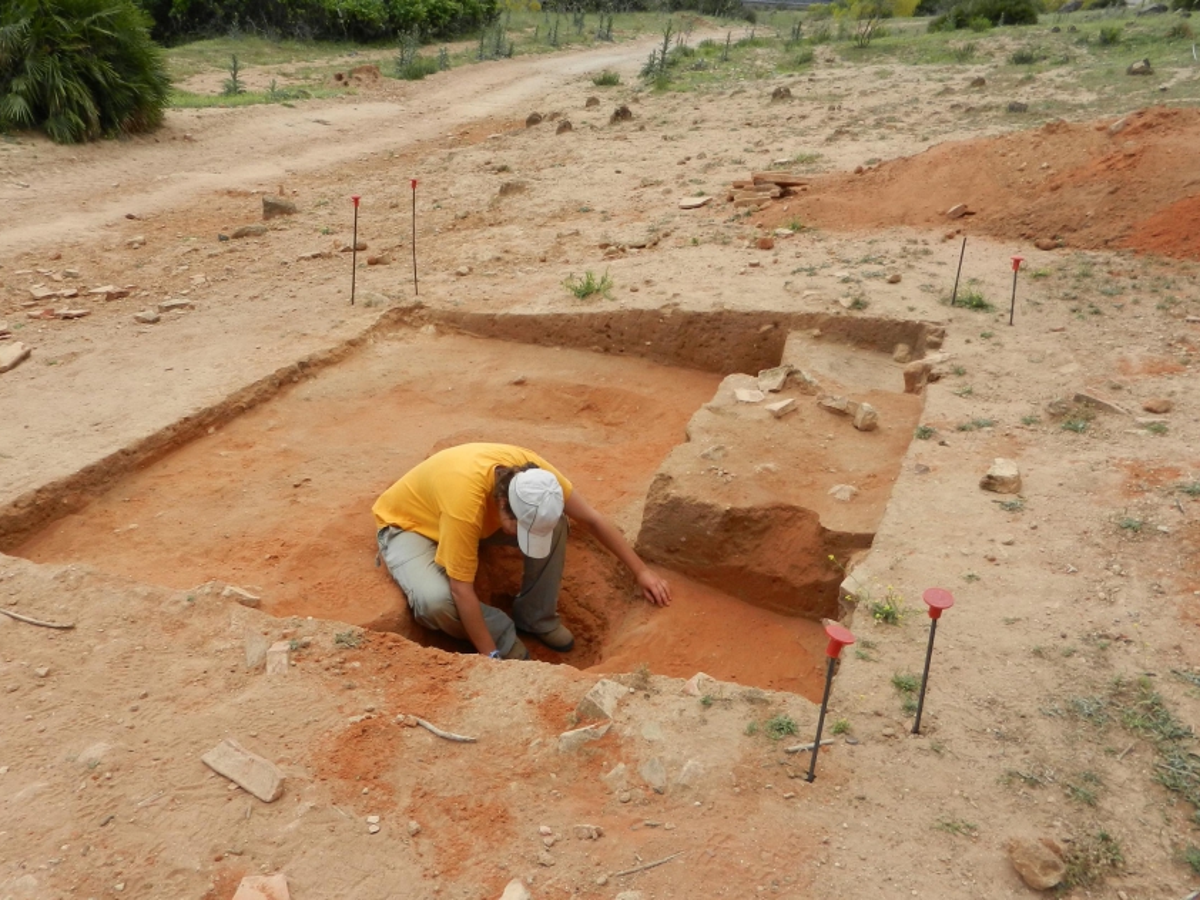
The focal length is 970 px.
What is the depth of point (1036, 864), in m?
2.41
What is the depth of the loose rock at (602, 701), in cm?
306.4
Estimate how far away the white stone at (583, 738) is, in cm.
294.1
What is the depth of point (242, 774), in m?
2.85
